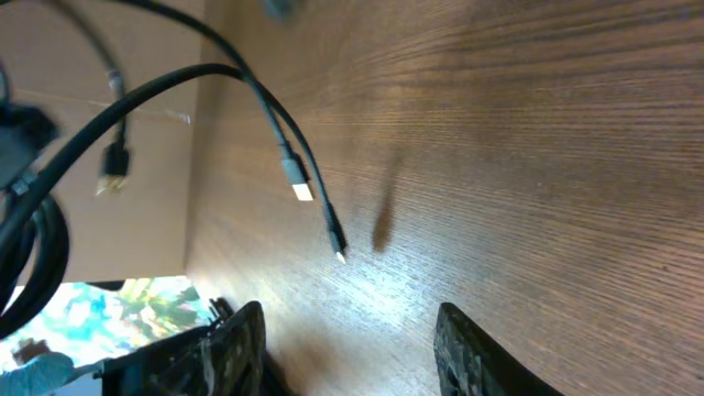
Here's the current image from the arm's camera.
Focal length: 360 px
The surface at x=336, y=264 and the surface at x=97, y=242: distance?
1: 764 mm
2: 1112 mm

1

I want to know how far the surface at x=627, y=340 is from the surface at x=516, y=314.
1: 49 mm
2: 23 mm

1

Can you tell if the surface at x=559, y=243 is closer to the camera than the surface at x=627, y=340?
1: Yes
2: No

2

Taking the surface at x=516, y=314 as the closer one, how much farther is the surface at x=97, y=242?
1: 643 mm
2: 1395 mm

1

What's the camera's distance to the surface at x=381, y=253?
1: 80 mm
2: 284 mm
3: 43 mm
4: 151 mm

2

ok so the surface at x=336, y=264 and the surface at x=652, y=143, which one is further away from the camera in this shot
1: the surface at x=652, y=143
2: the surface at x=336, y=264

2

